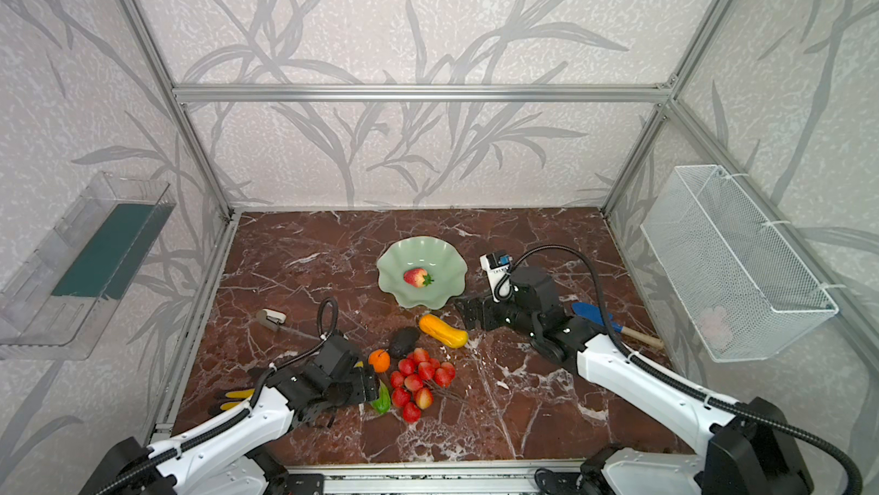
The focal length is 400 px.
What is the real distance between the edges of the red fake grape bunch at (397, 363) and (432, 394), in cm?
9.7
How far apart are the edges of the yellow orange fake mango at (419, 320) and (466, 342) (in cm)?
11.9
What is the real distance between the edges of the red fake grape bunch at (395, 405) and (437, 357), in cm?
13.3
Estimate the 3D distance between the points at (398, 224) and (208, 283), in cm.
56.1
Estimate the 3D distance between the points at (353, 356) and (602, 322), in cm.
39.4
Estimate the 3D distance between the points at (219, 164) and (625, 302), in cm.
116.3
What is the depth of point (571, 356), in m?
0.59
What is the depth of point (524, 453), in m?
0.81
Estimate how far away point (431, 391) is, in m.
0.83
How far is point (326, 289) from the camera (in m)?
1.06
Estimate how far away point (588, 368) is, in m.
0.57
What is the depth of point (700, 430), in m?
0.44
